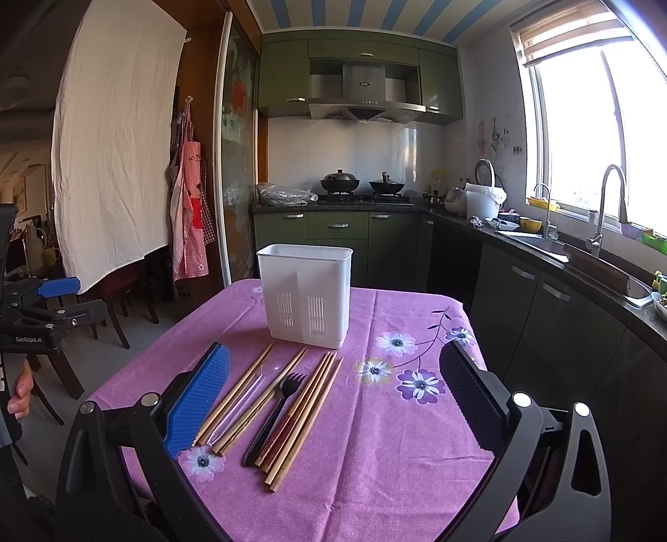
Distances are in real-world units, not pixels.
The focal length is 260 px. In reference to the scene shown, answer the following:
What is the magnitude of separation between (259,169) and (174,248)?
1153mm

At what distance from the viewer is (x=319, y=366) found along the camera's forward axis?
0.373 meters

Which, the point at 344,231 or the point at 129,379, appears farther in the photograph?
the point at 344,231

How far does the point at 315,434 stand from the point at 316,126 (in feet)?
7.948

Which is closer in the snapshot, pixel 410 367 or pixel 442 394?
pixel 442 394

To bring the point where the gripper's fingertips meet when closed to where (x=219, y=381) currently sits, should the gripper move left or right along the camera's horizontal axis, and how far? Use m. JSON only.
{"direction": "left", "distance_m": 0.050}

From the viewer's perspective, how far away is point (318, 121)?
2.089 metres

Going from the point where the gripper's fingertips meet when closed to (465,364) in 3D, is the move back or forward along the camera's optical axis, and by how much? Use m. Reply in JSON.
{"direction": "back", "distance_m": 0.043}

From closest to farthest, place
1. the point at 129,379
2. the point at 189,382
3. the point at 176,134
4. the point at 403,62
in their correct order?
the point at 189,382 → the point at 129,379 → the point at 176,134 → the point at 403,62

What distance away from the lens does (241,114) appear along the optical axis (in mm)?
1483

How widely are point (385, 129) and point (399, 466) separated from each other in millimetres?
2531

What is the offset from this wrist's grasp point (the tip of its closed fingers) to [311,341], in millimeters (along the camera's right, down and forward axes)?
(-34, 75, 293)

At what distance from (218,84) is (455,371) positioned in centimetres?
155.6

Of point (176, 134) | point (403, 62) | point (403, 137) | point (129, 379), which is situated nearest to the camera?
point (129, 379)

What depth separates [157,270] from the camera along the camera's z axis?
201.9 centimetres

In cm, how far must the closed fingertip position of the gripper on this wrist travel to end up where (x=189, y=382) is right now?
7.4

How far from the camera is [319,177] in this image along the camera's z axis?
2262 mm

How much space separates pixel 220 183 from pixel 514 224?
5.196 feet

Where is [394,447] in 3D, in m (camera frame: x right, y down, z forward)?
(0.070, 0.194, 0.235)

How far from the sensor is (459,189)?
145.6cm

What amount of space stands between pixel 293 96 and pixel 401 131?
108.3 centimetres

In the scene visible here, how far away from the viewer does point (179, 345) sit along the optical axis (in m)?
0.406

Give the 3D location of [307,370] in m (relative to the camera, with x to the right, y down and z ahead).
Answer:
(-0.036, 0.143, 0.366)

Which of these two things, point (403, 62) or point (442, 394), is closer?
point (442, 394)

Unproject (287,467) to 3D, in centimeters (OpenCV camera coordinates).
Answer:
(-4.6, 20.2, 21.2)

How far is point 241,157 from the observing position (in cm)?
160.8

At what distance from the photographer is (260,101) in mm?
1674
